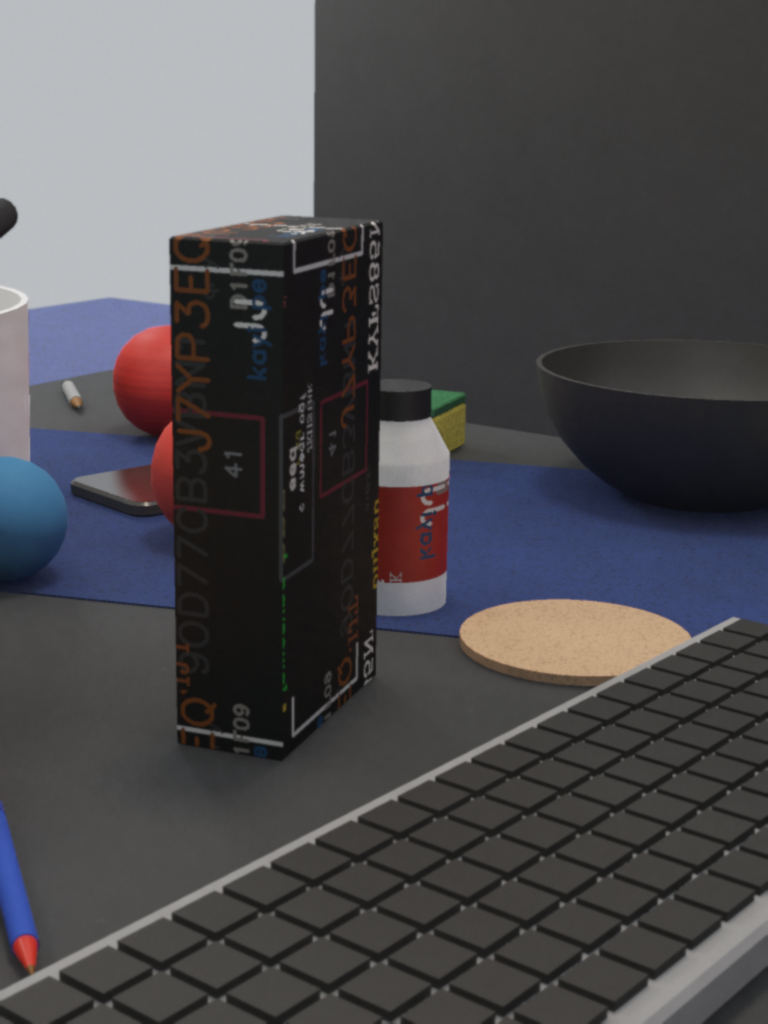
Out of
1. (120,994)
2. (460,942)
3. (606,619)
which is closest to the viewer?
(120,994)

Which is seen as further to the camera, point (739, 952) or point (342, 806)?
point (342, 806)

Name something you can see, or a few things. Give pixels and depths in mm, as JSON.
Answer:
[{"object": "pen", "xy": [71, 394], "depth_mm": 1156}, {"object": "bottle", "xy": [411, 502], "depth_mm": 715}]

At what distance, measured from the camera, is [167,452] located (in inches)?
31.66

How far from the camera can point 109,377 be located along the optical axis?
49.86 inches

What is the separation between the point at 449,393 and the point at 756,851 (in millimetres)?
595

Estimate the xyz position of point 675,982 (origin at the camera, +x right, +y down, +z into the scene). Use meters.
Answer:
(0.072, 0.116, 0.413)

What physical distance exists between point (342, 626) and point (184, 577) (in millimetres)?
72

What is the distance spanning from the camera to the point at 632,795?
20.15 inches

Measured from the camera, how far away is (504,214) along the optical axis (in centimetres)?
138.9

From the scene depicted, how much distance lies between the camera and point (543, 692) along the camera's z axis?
2.113 feet

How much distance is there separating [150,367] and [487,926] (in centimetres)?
64.6

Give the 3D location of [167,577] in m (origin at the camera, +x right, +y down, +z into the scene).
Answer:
(-0.100, 0.030, 0.776)

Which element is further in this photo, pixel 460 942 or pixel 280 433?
pixel 280 433

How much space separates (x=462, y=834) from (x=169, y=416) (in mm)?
589

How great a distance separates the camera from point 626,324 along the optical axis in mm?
1346

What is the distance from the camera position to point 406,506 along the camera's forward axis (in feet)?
2.344

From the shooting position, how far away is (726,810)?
1.649 ft
